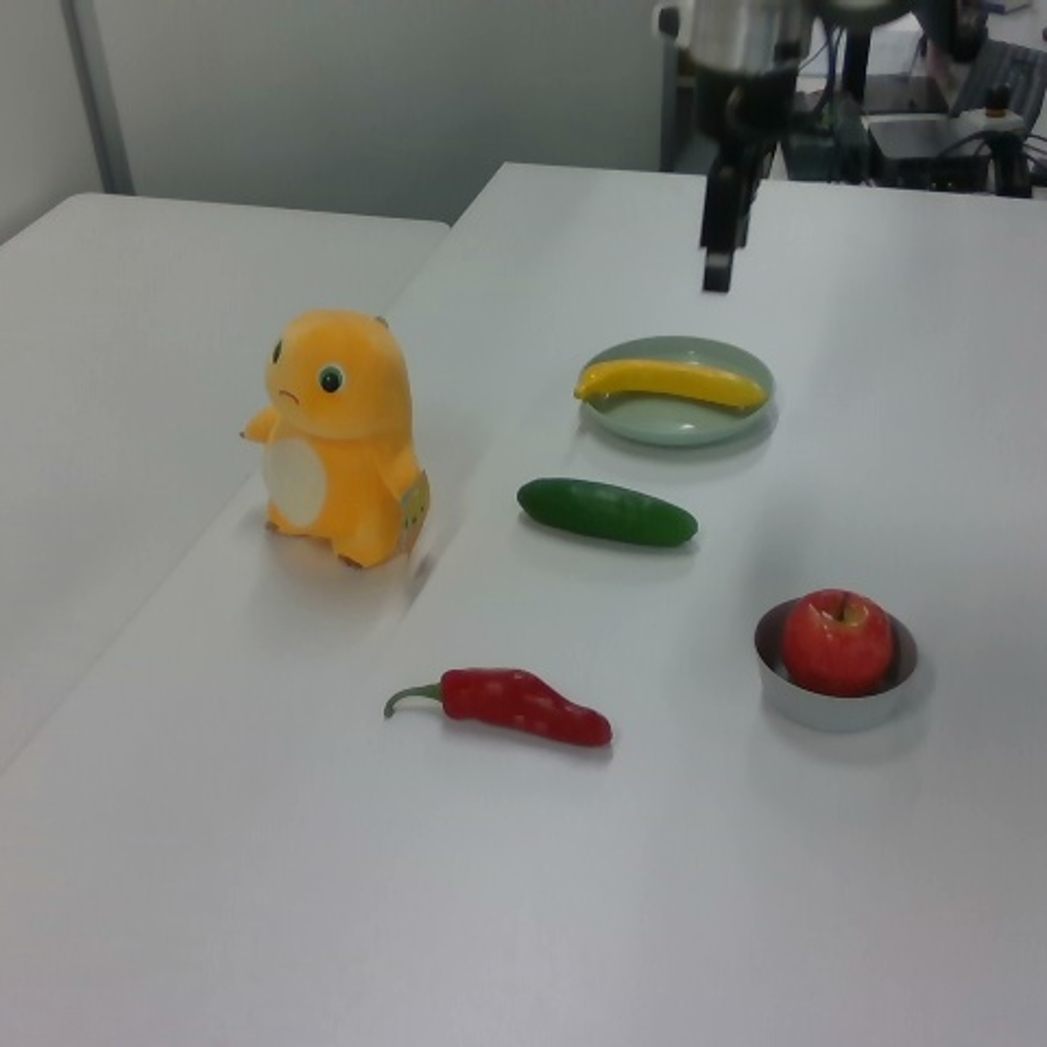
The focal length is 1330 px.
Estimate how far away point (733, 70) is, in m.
0.978
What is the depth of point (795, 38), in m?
0.955
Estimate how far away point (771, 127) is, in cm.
99.4
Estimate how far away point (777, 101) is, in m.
0.986
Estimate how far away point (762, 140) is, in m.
0.999
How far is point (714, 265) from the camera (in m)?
1.038
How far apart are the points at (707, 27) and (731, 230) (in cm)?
14.6
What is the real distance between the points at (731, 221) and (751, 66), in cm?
11.0
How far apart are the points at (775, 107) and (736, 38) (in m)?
0.064
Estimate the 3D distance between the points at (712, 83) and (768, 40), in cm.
5.3
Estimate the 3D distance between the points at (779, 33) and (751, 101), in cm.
5.1
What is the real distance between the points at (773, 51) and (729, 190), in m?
0.101
